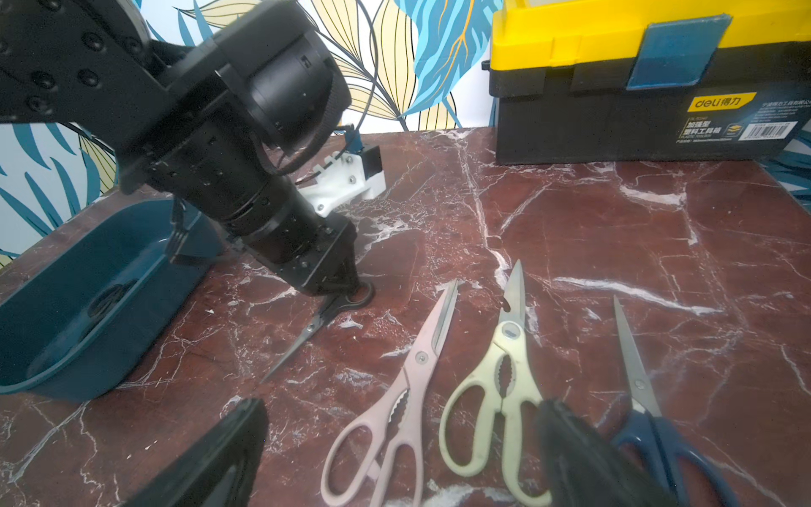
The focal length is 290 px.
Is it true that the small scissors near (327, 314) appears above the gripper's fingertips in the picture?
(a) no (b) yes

(b)

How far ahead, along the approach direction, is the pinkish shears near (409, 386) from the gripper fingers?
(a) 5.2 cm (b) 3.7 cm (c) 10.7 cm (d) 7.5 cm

(c)

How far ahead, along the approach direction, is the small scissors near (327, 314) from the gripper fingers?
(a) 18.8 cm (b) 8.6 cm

(a)

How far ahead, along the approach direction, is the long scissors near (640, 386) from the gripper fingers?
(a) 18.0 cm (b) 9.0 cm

(b)

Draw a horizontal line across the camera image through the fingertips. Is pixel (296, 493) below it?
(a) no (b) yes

(b)

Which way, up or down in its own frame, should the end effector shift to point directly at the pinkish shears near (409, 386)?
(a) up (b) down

(b)

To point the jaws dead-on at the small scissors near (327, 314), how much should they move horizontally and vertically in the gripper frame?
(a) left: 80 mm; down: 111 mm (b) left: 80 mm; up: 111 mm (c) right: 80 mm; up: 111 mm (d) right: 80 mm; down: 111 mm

(a)

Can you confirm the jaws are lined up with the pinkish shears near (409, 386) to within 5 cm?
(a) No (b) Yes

(a)

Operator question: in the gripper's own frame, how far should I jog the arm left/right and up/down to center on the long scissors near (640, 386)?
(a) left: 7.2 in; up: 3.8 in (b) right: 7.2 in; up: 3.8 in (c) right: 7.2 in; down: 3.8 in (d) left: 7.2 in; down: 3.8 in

(c)

